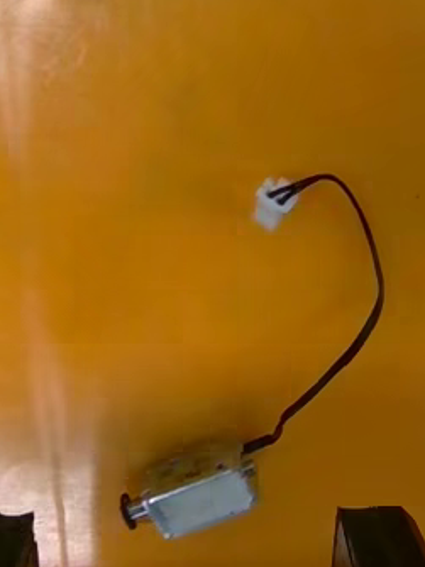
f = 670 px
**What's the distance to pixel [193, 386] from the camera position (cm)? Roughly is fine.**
About 13 cm.

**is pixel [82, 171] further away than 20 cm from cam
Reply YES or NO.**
NO.

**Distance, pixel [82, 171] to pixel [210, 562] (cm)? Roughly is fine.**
About 9 cm.

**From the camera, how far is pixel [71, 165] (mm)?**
About 114 mm.

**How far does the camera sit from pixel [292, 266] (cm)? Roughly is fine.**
About 12 cm.

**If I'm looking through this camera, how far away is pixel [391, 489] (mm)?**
About 146 mm.

